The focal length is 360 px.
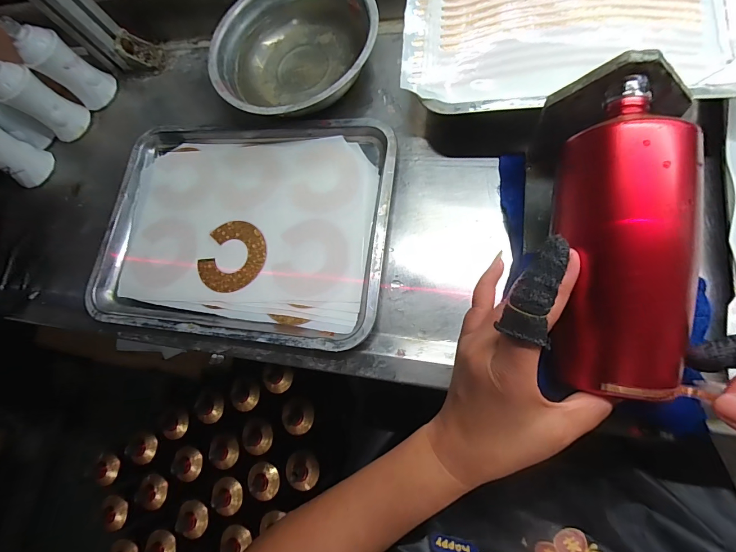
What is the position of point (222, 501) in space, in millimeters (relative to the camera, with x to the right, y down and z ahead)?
(-312, 485, 766)

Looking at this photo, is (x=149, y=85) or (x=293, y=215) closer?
(x=293, y=215)

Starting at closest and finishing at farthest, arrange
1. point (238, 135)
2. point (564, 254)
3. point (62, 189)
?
point (564, 254) < point (238, 135) < point (62, 189)

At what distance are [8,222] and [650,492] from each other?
2.840 feet

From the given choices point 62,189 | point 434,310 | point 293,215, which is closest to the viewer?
point 434,310

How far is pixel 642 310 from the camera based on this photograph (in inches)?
8.89

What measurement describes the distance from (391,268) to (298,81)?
0.279 meters

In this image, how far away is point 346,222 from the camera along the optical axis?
0.384 metres

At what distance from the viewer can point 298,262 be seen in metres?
0.386

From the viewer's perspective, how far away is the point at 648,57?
0.760 feet

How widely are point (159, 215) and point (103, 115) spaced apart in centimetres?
22.8

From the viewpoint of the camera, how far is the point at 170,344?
399mm

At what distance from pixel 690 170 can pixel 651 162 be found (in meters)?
0.021

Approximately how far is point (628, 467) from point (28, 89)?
0.839m

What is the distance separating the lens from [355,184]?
395 millimetres

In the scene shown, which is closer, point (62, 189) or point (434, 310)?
point (434, 310)

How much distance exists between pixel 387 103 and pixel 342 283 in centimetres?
22.5

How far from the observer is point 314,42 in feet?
1.503

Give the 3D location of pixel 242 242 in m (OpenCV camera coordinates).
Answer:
(-0.144, -0.039, 0.408)

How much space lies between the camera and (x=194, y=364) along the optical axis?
928 millimetres

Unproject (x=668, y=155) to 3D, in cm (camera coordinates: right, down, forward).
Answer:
(18.3, -7.4, 21.7)

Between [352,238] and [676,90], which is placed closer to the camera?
[676,90]

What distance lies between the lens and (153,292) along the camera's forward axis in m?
0.417
